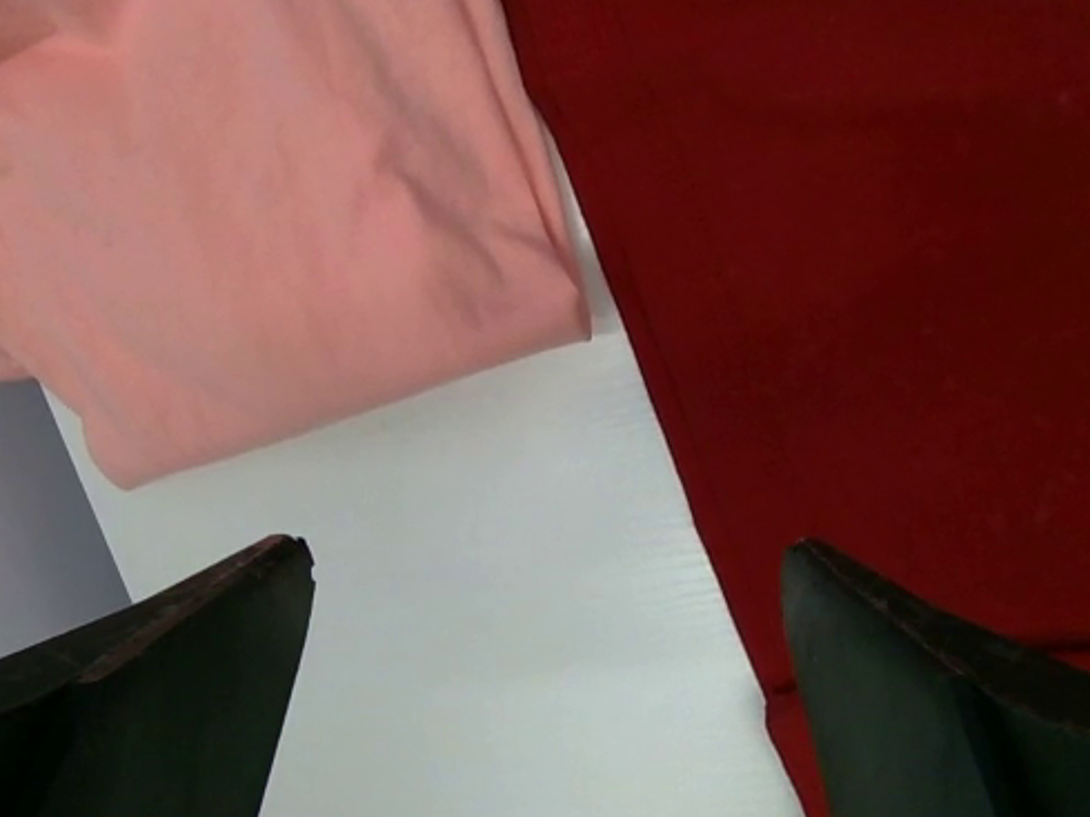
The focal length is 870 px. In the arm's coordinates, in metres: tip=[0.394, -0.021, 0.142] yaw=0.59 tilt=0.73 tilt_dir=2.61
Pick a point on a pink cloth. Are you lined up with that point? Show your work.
Pink cloth: at (203, 170)
Spot straight below the gripper: (701, 410)
Gap right in the picture ≈ -0.139 m
Gap up in the picture ≈ 0.071 m
Picture right, in the arm's axes = (cos(yaw), sin(yaw)) = (cos(0.59), sin(0.59)) = (0.831, 0.556)
Picture up, in the arm's axes = (-sin(yaw), cos(yaw)) = (-0.556, 0.831)
Move = gap right × picture right + gap up × picture up = -0.139 × (0.831, 0.556) + 0.071 × (-0.556, 0.831) = (-0.155, -0.018) m
New position = tip + move = (0.394, -0.021) + (-0.155, -0.018) = (0.239, -0.039) m
Length of the move = √((-0.155)² + (-0.018)²) = 0.156 m
Lined up (within 0.02 m)? 0.156 ≥ 0.02, so no
